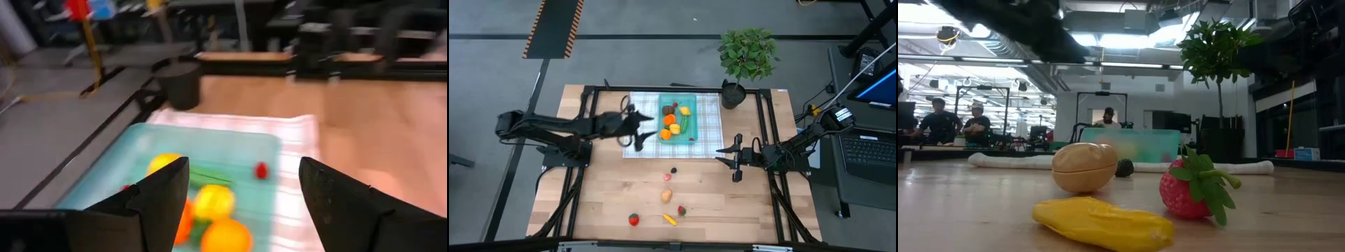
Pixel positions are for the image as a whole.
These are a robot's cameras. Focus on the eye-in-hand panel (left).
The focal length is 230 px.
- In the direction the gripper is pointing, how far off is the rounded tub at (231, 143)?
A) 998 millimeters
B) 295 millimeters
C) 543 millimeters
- B
